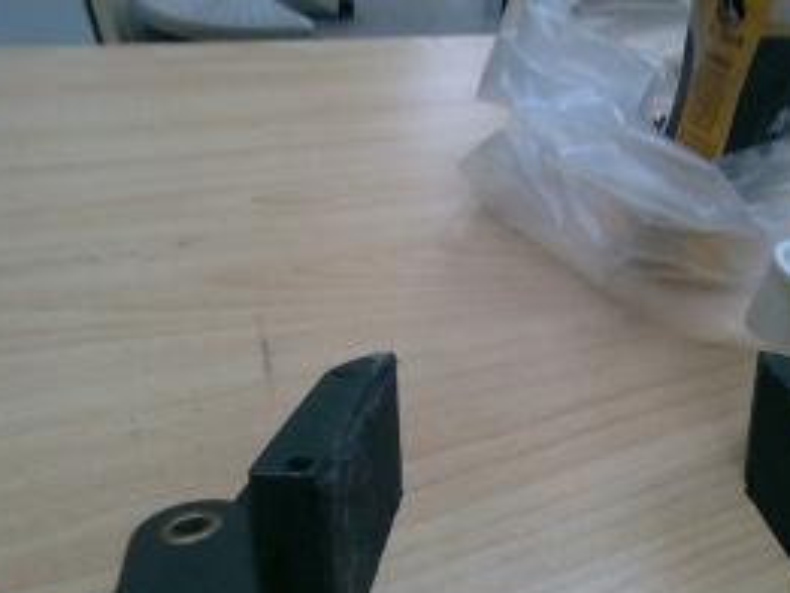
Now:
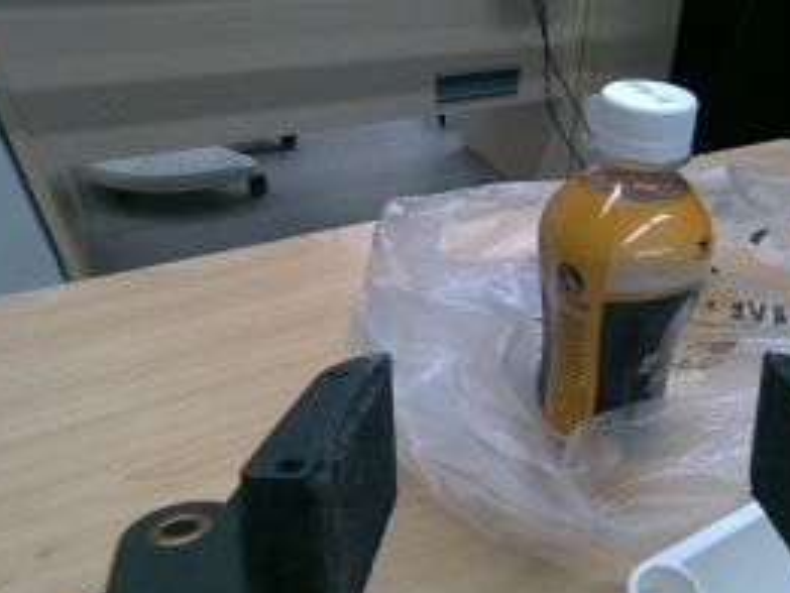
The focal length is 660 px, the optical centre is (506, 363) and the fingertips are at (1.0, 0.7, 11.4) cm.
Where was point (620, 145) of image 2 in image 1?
out of view
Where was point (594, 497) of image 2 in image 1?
[738, 196]
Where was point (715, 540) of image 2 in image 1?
out of view
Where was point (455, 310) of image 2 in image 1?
[604, 49]
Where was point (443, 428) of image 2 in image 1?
[591, 136]
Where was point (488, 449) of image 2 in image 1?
[638, 150]
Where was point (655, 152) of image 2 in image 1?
out of view
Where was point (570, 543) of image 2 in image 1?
[711, 232]
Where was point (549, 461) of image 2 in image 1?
[699, 158]
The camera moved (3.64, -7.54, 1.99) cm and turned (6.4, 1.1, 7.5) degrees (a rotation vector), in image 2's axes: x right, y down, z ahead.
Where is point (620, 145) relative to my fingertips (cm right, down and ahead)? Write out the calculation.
Same point in image 1: out of view, so can't triangulate
Depth: about 19.6 cm
Right of the camera = (x - centre x) * depth / focal length = (620 - 506) * 19.6 / 660 = 3.4 cm
Down from the camera = (y - centre y) * depth / focal length = (145 - 363) * 19.6 / 660 = -6.5 cm
Offset = (right, down, depth) - fingertips = (3.4, -6.5, 19.6) - (1.0, 0.7, 11.4) = (2.4, -7.2, 8.2) cm
Between the fingers? no
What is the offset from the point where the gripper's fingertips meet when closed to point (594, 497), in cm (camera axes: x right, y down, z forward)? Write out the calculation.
Same point in image 1: (738, 196)
Lens distortion: small
Corrected for the turn = (738, 196) rotated by (-6.4, -1.1, -7.5) degrees = (700, 246)
Parallax in y = 246 - 497 = -251 px
Pixels from centre = 246 - 363 = -117 px
Depth = (focal length * move down - pixels from centre * move ahead) / parallax = (660 * (-7.54) - (-117) * 1.99) / (-251) = (-4976.4 - (-232.83)) / (-251) = -4743.57 / (-251) = 18.9 cm
Right of the camera = (x - centre x) * depth / focal length = (594 - 506) * 18.9 / 660 = 2.5 cm
Down from the camera = (y - centre y) * depth / focal length = (497 - 363) * 18.9 / 660 = 3.8 cm
Offset = (right, down, depth) - fingertips = (2.5, 3.8, 18.9) - (1.0, 0.7, 11.4) = (1.5, 3.1, 7.5) cm
Between the fingers? no
